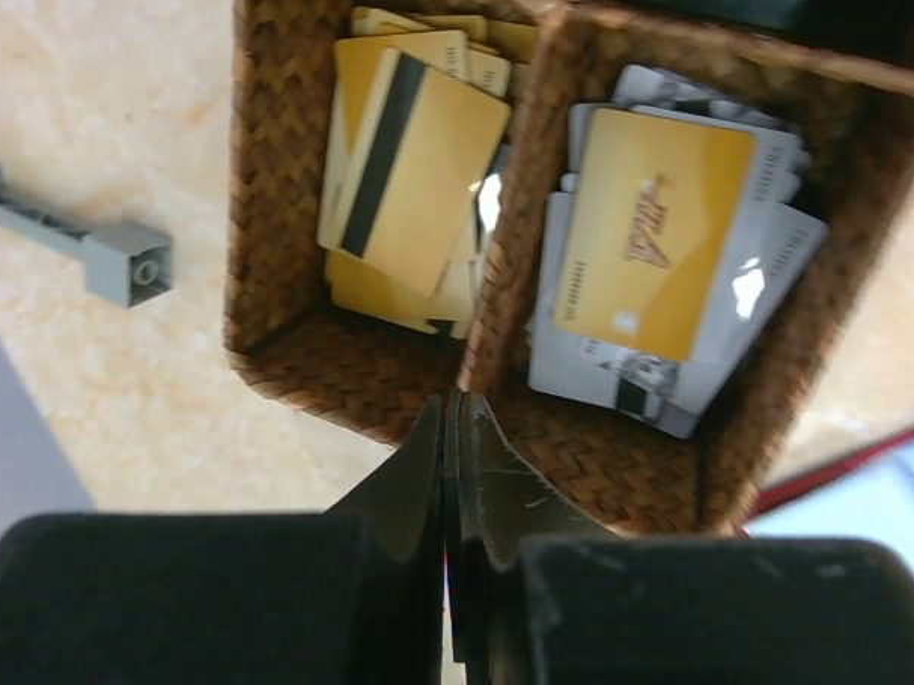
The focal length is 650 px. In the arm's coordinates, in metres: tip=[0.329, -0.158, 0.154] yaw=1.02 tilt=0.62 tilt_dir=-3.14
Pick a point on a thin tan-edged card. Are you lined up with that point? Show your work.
Thin tan-edged card: at (431, 128)
Where the gripper would land if it went straight down: (563, 276)
Error right in the image ~ -0.052 m
Error up in the image ~ 0.054 m
Image right, in the arm's axes = (cos(yaw), sin(yaw)) = (cos(1.02), sin(1.02)) = (0.523, 0.852)
Image up, in the arm's axes = (-sin(yaw), cos(yaw)) = (-0.852, 0.523)
Move = error right * image right + error up * image up = -0.052 * (0.523, 0.852) + 0.054 * (-0.852, 0.523) = (-0.073, -0.016) m
Goal = tip + move = (0.329, -0.158) + (-0.073, -0.016) = (0.256, -0.174) m
Length of the move = sqrt((-0.073)**2 + (-0.016)**2) = 0.075 m
Lined up (within 0.02 m)? 0.075 >= 0.02, so no
